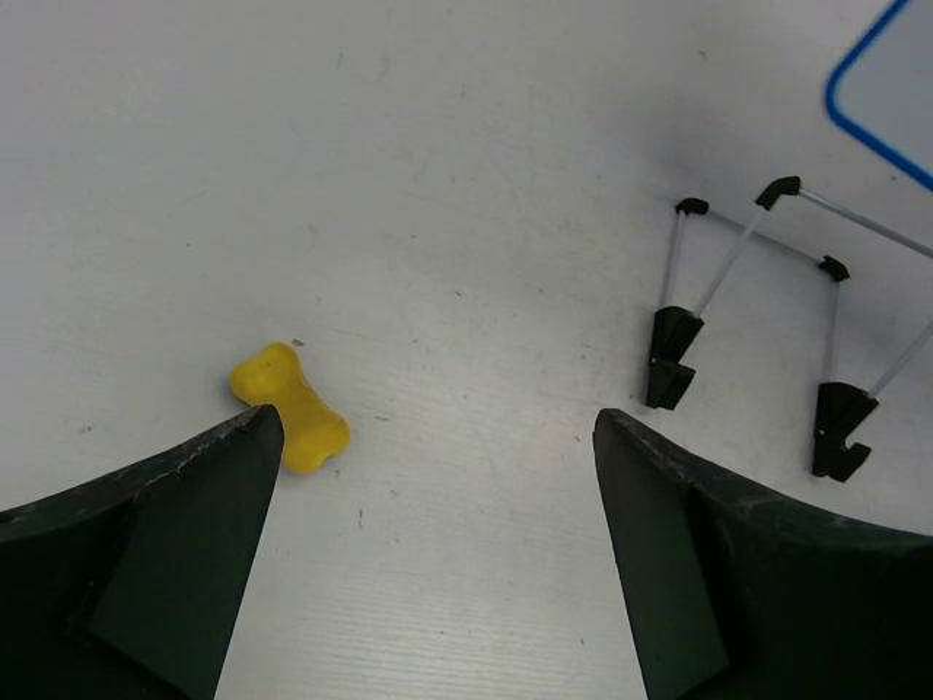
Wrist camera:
right or left: where does the small yellow eraser have to go to get to the whiteboard at pixel column 879, row 91?
Answer: right
In this photo, which way must the small yellow eraser travel vertically to reach the whiteboard at pixel column 879, row 91: up or down?
Answer: up
